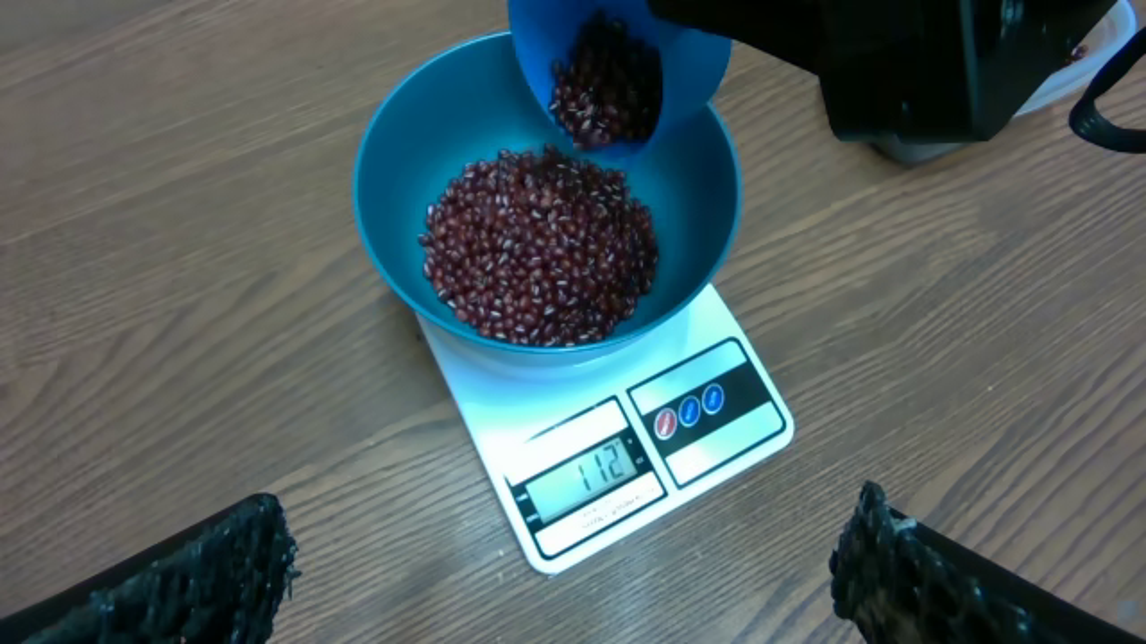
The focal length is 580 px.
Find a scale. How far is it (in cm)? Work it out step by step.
Pixel: (706, 349)
Edge pixels: (477, 451), (742, 331)
Size in pixels = sqrt((742 - 477)^2 + (451 - 331)^2) = 291 px
True size: about 15.2 cm
Depth = focal length * true size / size in pixels = 580 * 15.2 / 291 = 30.3 cm
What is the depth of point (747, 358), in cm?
30.8
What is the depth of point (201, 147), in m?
0.37
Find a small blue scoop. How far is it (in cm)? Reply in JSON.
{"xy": [616, 72], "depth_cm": 21.7}
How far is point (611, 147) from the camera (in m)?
0.23
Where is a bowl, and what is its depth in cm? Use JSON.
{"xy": [387, 179], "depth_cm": 26.8}
